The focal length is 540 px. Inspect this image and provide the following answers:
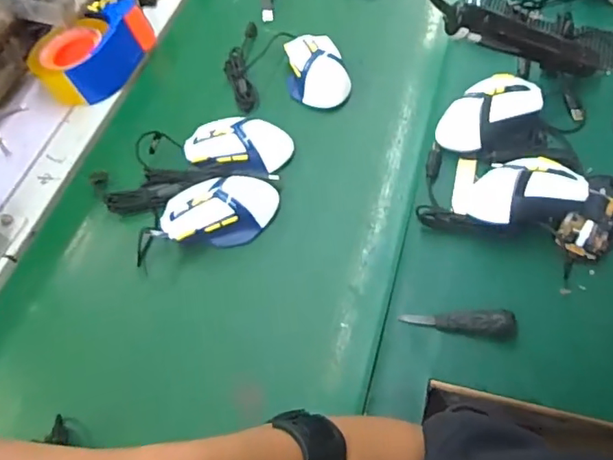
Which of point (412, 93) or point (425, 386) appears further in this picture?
point (412, 93)

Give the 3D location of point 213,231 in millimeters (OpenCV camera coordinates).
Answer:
(-96, 1, 575)

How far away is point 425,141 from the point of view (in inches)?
23.78

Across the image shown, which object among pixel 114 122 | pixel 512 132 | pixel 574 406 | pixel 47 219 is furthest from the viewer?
pixel 114 122

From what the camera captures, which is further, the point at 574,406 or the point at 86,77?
the point at 86,77

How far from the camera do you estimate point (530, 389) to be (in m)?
0.466

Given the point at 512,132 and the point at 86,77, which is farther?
the point at 86,77

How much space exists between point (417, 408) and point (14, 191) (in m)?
0.523

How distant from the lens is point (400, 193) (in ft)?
1.906

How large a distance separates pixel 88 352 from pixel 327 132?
34.9cm

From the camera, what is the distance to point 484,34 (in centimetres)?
59.0

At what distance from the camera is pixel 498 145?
0.564 m

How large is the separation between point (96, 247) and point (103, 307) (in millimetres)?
76

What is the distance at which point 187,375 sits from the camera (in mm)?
523

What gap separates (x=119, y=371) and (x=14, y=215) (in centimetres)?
24.2

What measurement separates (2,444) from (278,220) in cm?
41.4

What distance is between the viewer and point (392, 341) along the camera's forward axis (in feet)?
1.656

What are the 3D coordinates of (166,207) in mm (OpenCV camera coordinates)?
(-152, -26, 613)

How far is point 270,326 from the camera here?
0.538 m

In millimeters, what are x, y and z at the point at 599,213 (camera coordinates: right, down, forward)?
(296, -17, 517)

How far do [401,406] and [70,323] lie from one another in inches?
13.48

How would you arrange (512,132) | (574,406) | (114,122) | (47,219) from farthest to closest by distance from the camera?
1. (114,122)
2. (47,219)
3. (512,132)
4. (574,406)

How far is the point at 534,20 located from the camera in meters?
0.677
